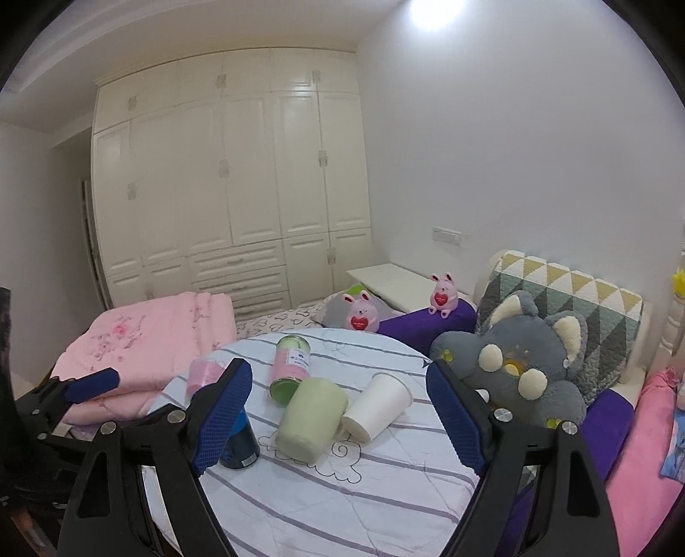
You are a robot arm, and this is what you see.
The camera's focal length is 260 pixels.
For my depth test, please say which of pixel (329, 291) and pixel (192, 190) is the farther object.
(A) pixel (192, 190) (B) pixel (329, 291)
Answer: B
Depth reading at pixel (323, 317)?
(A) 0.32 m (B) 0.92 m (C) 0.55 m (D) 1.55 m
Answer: D
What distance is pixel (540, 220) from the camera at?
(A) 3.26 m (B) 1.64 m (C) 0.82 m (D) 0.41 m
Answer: C
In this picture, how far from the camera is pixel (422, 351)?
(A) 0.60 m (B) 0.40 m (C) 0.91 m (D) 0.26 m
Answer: C
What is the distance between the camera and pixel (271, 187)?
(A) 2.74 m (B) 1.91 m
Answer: B
